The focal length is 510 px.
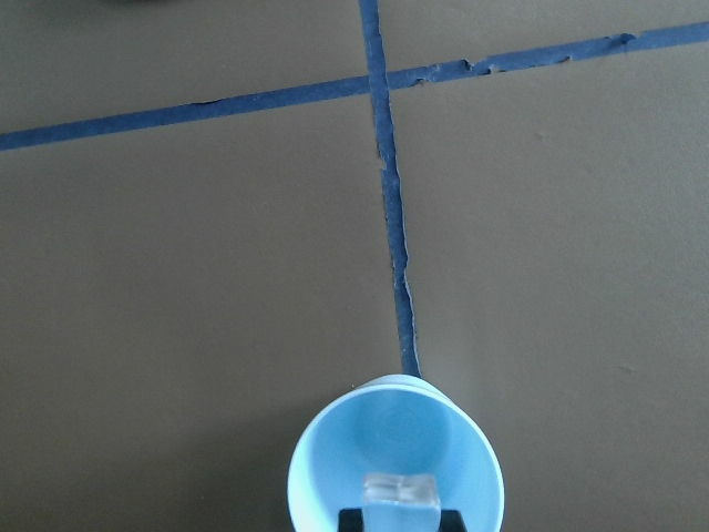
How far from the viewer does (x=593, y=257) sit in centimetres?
25.9

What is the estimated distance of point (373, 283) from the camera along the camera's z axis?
0.27 metres

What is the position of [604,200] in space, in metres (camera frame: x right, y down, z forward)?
(0.126, -0.033, 0.259)

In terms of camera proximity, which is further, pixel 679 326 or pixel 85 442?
pixel 85 442

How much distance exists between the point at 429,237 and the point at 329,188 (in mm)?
59

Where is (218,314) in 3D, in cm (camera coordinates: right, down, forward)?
(-7.5, 2.7, 27.9)

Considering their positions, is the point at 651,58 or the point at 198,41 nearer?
the point at 651,58

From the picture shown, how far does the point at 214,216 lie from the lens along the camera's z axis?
0.28 metres

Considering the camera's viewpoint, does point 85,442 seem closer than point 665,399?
No

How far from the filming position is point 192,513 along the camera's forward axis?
276 millimetres

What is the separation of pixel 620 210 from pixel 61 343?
310mm

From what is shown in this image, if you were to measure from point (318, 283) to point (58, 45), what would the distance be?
8.10 inches

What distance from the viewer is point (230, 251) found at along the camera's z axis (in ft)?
0.92

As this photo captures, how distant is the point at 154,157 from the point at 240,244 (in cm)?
7.0

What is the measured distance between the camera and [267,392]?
274mm

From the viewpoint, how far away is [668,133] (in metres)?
0.26

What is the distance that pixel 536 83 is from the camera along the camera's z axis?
0.869ft

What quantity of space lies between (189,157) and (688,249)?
264 mm

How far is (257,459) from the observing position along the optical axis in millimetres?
274

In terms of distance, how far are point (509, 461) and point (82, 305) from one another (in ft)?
0.81

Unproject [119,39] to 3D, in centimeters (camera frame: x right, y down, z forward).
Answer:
(-13.5, -12.8, 29.1)
